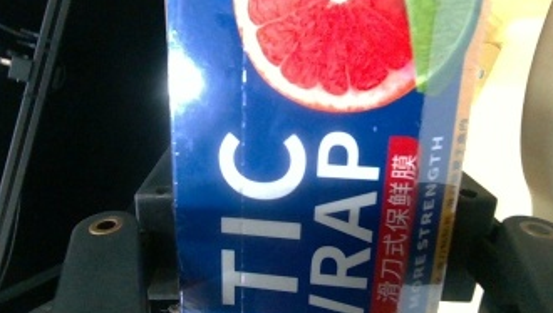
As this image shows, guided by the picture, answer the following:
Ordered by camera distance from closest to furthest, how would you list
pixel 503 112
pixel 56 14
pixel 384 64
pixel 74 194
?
pixel 384 64
pixel 503 112
pixel 56 14
pixel 74 194

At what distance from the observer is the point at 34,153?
735mm

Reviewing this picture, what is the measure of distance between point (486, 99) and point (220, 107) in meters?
0.309

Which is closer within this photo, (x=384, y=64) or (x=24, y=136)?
(x=384, y=64)

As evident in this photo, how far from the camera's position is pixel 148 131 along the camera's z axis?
880 millimetres

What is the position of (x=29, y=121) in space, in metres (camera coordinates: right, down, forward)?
(-0.498, -0.071, 0.706)

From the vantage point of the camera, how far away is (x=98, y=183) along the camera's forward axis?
0.839m

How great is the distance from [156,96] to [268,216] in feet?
2.859

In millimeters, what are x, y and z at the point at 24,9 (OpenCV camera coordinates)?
(-497, -291, 682)

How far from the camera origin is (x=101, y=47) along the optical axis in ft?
2.494

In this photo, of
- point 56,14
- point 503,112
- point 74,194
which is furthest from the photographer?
point 74,194

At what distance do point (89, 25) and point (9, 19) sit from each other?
14.3 cm

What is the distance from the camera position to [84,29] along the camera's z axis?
28.74 inches

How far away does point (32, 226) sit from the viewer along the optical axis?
2.544 ft

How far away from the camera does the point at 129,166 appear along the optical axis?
87.5 centimetres

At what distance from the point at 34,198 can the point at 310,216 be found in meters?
0.879

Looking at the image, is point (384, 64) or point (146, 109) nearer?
point (384, 64)

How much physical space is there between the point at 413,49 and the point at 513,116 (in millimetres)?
285

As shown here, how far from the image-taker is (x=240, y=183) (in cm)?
6.1

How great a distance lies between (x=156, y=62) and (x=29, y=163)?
350 millimetres

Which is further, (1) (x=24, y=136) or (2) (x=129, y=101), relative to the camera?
(2) (x=129, y=101)

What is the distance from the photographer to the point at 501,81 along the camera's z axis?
0.297 metres

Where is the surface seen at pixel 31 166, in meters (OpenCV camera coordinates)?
(-0.514, 0.021, 0.737)
